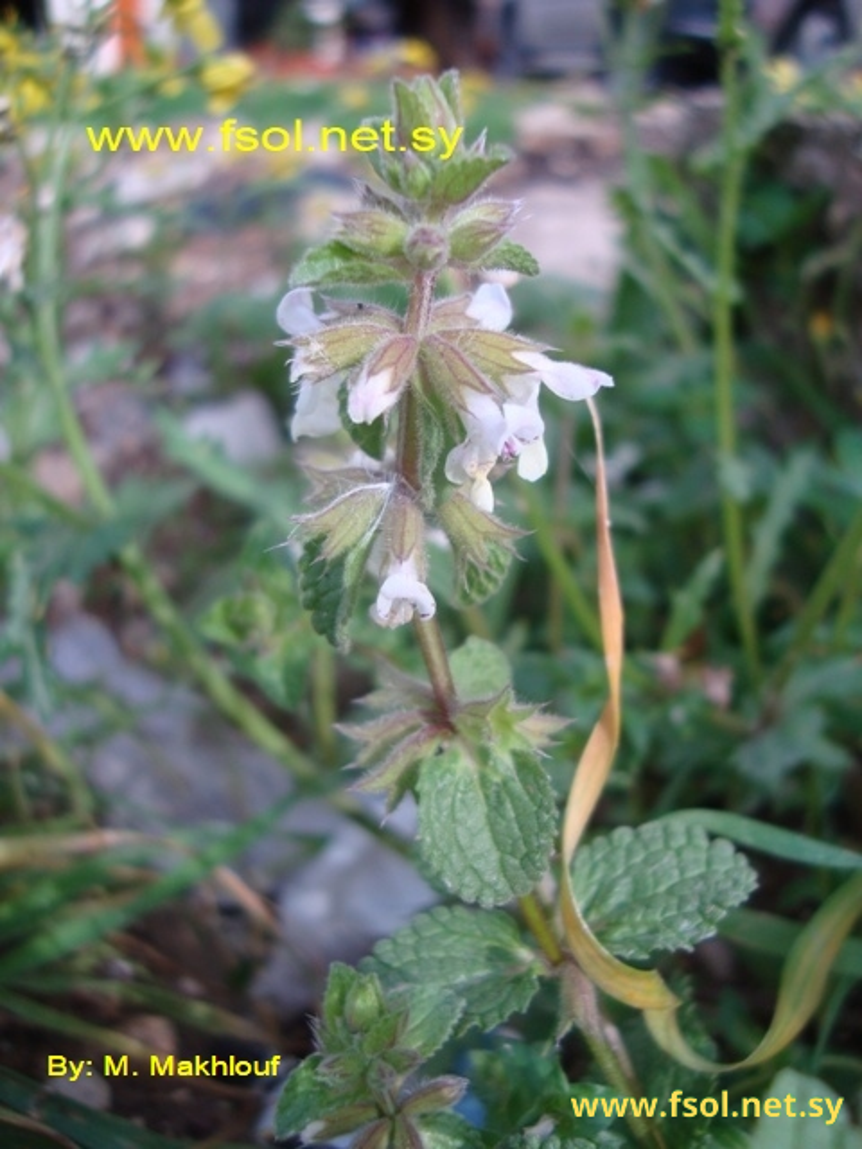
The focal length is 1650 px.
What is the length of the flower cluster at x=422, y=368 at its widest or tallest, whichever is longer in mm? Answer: 72
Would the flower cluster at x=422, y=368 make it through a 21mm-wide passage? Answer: no
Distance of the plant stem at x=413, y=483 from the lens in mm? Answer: 229
